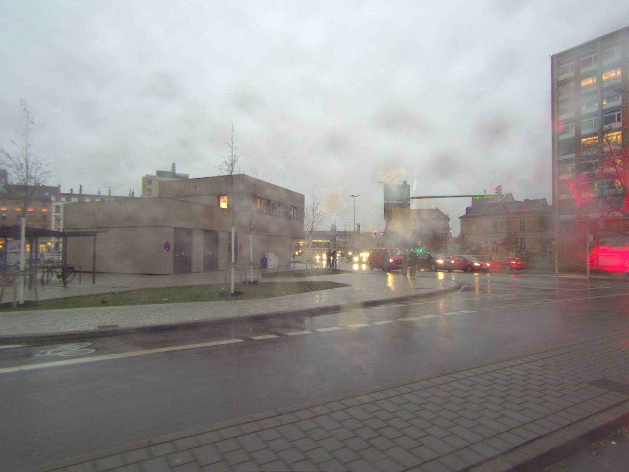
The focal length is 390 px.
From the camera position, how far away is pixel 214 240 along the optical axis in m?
28.2

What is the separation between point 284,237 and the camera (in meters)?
38.8

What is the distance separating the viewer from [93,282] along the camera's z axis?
17.6 meters

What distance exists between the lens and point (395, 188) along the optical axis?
1061 inches

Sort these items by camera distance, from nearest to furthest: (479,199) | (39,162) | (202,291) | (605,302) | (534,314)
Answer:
1. (534,314)
2. (39,162)
3. (202,291)
4. (605,302)
5. (479,199)

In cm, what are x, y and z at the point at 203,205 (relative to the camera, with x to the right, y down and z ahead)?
(-779, -203, 2678)

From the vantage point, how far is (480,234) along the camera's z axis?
6073 centimetres

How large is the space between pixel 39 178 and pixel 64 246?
56.6 feet

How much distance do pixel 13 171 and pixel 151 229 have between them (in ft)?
40.5

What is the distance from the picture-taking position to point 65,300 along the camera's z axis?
11.8 metres

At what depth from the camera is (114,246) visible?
953 inches

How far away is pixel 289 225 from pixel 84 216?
19383 mm

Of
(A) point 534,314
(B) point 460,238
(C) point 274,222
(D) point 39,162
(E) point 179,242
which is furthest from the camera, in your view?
(B) point 460,238

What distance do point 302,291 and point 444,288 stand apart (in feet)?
18.0

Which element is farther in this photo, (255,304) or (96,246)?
(96,246)

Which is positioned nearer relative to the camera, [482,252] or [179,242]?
[179,242]

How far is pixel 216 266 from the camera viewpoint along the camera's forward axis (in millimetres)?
28234

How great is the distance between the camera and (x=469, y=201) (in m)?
61.2

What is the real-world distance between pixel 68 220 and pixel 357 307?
78.4 feet

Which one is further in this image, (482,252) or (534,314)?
(482,252)

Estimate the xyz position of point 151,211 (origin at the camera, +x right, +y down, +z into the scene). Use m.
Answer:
(-9.91, -1.42, 23.07)

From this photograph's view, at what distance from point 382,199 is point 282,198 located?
548 inches

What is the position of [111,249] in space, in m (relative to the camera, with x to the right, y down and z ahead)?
(-13.15, 0.84, 24.29)
